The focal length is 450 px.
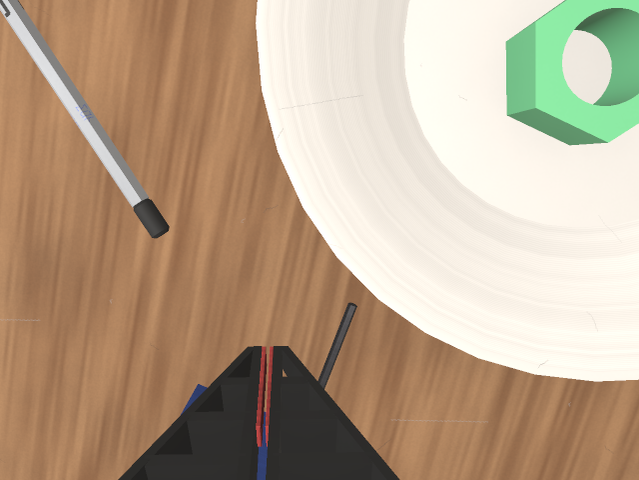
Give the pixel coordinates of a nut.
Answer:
(635, 73)

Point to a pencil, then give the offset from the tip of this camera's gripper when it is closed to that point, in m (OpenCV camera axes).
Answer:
[83,117], offset (-0.064, -0.074, 0.016)

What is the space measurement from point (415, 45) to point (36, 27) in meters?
0.13

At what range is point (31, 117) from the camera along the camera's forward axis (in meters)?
0.15

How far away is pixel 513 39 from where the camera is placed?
0.456 ft

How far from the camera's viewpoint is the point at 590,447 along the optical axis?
0.17 m

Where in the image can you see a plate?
(497, 187)

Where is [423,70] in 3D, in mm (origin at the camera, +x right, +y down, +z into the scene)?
(33, -54, 146)

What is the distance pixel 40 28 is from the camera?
5.84 inches

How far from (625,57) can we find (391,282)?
95mm

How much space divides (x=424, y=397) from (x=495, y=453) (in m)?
0.03

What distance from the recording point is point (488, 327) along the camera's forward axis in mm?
144

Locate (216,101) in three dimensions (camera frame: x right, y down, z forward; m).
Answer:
(-0.035, -0.047, 0.152)

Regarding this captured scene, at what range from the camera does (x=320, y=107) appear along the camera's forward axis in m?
0.14

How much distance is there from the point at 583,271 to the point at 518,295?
0.02 m

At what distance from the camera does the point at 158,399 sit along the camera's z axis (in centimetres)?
17.1

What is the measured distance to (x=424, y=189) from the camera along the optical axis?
0.488 ft
